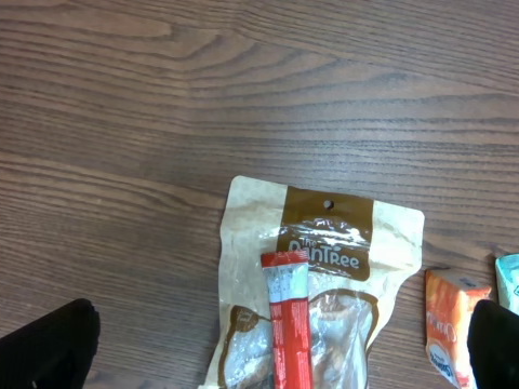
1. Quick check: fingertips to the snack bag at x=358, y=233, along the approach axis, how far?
6.1 in or so.
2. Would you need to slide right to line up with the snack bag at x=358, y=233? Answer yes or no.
yes
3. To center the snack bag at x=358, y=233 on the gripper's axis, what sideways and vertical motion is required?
The gripper should go 2.4 in to the right and 2.8 in down.
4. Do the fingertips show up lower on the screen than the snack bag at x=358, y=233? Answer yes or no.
Yes.
